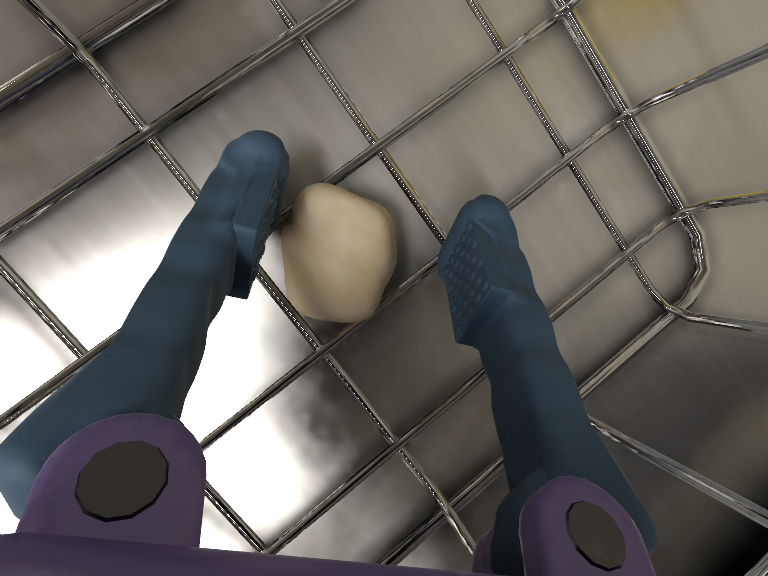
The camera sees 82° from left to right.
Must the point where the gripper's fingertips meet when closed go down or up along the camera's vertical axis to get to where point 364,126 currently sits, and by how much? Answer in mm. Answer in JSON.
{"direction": "up", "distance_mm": 33}

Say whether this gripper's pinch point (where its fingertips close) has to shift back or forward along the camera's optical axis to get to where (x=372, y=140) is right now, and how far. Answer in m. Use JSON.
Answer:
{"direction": "forward", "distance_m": 0.023}

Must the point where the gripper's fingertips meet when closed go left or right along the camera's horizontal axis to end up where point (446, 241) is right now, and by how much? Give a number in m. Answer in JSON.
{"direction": "right", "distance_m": 0.023}

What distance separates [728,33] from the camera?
18.4 centimetres

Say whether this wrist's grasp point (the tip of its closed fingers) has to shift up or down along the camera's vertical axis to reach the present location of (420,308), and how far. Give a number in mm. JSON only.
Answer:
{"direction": "down", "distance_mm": 31}

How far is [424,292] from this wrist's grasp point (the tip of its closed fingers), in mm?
45

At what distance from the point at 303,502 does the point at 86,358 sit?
0.09 meters

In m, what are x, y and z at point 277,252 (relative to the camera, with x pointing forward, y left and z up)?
(0.154, 0.037, 0.012)

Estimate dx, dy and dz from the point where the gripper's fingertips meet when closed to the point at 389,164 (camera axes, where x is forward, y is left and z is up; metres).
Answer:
(0.025, -0.006, 0.021)

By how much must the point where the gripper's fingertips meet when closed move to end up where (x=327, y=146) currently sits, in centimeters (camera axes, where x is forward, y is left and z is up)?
(2.2, 1.6, 2.6)

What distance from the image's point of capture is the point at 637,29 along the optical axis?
0.577ft

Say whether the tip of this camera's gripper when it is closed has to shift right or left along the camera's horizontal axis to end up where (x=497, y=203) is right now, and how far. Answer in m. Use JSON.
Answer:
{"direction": "right", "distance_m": 0.036}

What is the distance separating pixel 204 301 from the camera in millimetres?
80

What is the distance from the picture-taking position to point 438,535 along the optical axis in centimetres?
17.3

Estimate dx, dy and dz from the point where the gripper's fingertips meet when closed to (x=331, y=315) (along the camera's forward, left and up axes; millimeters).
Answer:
(1, 12, -32)

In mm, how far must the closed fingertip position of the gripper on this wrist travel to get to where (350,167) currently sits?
26

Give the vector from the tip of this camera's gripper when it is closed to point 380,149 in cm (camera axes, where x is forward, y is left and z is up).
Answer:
(2.0, -0.3, 2.5)

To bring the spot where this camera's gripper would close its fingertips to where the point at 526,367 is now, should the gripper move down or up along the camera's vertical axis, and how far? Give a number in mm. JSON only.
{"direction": "down", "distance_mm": 40}

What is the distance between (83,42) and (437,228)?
12.5cm
